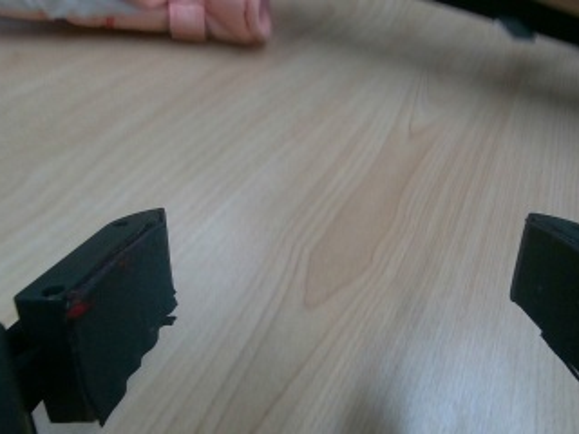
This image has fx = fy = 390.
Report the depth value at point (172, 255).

14.8 cm

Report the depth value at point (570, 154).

22.6 cm

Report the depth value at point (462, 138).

22.3 cm

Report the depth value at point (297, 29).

30.0 cm

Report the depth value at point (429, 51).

30.3 cm

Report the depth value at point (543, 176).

20.8 cm

